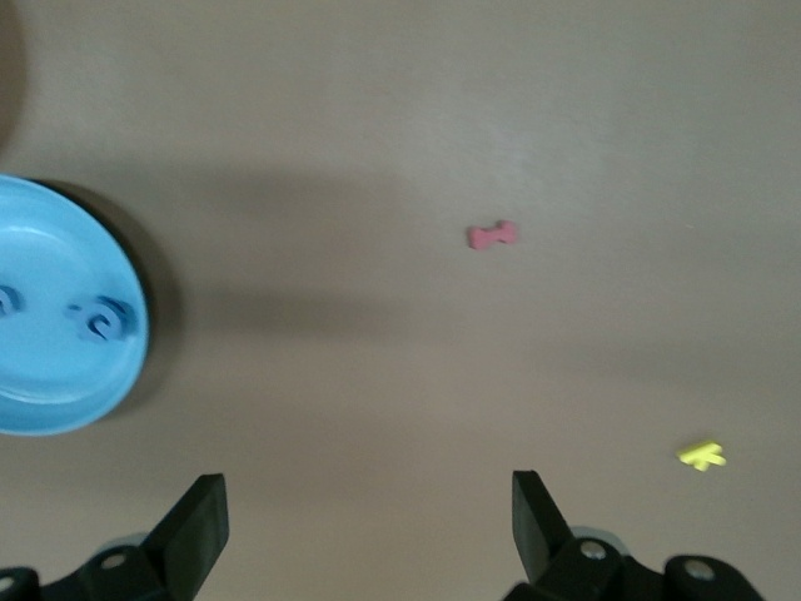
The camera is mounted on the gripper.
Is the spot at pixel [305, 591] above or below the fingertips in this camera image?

Below.

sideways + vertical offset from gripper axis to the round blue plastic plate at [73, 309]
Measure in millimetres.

Left: 236 mm, then up: 31 mm.

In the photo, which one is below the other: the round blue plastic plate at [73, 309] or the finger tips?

The finger tips.

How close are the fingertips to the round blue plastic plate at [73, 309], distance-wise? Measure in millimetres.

315 mm.

